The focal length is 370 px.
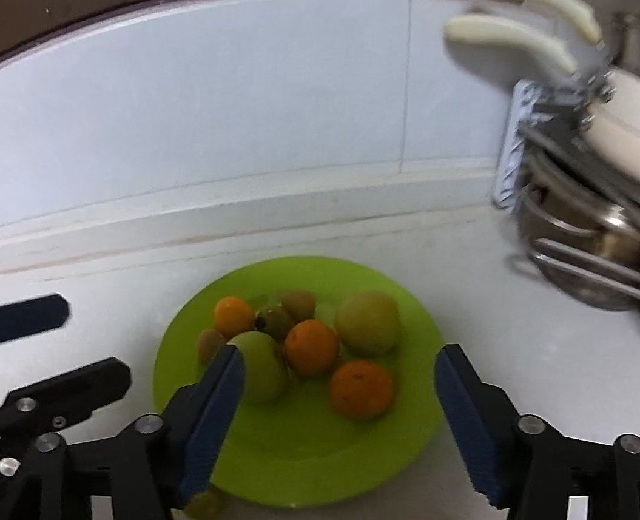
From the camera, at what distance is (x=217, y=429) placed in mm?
89

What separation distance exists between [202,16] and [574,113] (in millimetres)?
407

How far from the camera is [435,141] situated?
0.395 metres

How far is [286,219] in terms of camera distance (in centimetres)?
41.4

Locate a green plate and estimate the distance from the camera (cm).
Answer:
(310,463), 21.4 cm

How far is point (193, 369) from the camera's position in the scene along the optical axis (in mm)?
271

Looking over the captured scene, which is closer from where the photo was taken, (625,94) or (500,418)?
(500,418)

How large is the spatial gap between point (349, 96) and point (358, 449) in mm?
313

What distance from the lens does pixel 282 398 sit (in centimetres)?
25.9

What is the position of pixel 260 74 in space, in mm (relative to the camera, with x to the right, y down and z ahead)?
(-58, -174, 320)

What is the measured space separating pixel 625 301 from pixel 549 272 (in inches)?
3.57

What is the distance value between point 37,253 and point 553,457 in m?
0.520

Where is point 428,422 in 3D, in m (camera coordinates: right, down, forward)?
(0.070, 0.108, 0.223)

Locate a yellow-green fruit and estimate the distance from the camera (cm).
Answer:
[368, 322], 25.9 cm

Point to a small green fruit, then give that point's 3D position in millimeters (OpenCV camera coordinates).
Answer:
[205, 506], at (-70, 148, 183)

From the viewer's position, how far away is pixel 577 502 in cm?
17.3

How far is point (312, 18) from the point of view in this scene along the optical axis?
0.290 m

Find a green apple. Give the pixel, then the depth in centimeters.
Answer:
(265, 366), 23.6 centimeters

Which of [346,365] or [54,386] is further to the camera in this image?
[346,365]

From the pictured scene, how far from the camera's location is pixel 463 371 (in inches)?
3.81

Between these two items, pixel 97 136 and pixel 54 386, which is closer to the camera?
pixel 54 386
